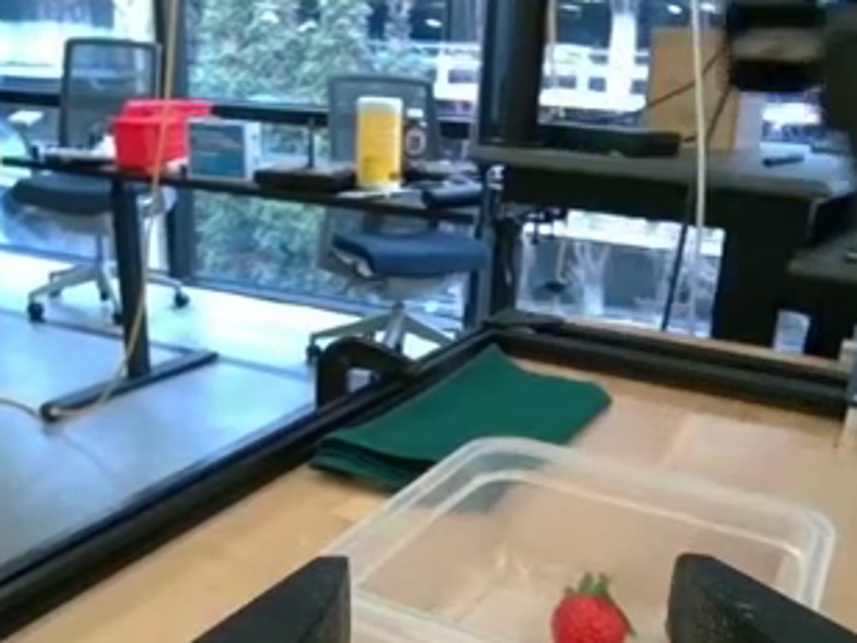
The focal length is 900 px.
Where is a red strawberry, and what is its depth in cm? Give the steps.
Location: (588, 627)
Edge pixels: (552, 640), (620, 608)
Apparent size = sqrt((620 - 552)^2 + (640 - 608)^2) = 75 px
True size ≈ 3.2 cm
Distance from the camera = focal length * true size / apparent size = 900 * 3.2 / 75 = 38.4 cm
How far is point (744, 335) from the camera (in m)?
1.041
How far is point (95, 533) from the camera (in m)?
0.431
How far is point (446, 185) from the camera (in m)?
2.037
